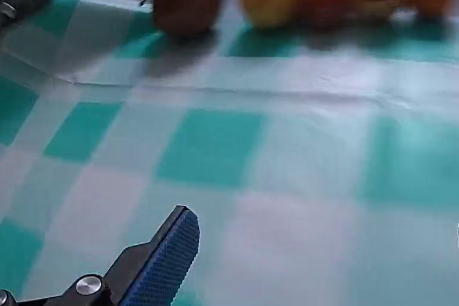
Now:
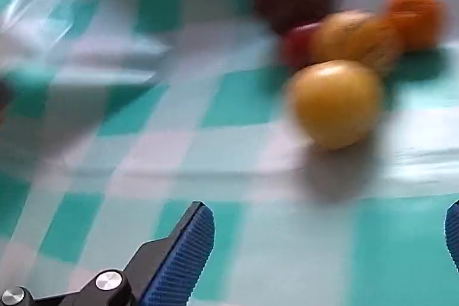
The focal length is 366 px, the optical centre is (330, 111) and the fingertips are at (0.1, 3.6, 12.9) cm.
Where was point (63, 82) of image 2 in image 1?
[87, 6]
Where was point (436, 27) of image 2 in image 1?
[442, 5]
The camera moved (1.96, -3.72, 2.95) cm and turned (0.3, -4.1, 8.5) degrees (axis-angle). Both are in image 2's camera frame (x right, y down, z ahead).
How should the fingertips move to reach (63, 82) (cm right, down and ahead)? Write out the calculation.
Same point in image 1: (87, 6)
Lens distortion: too large to triangulate
Depth by eye ≈ 25.0 cm
Right of the camera ≈ -22.8 cm
Down from the camera ≈ -2.4 cm
From the fingertips = (right, down, depth) - fingertips = (-22.8, -2.4, 25.0) - (0.1, 3.6, 12.9) = (-22.9, -6.0, 12.1) cm
Is that point where the fingertips would close? no
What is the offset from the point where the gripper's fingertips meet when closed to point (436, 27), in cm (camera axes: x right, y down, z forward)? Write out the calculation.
Same point in image 1: (442, 5)
Lens distortion: too large to triangulate
Depth by eye ≈ 20.9 cm
Right of the camera ≈ 6.4 cm
Down from the camera ≈ -5.1 cm
From the fingertips = (right, down, depth) - fingertips = (6.4, -5.1, 20.9) - (0.1, 3.6, 12.9) = (6.3, -8.7, 8.0) cm
Is that point where the fingertips would close? no
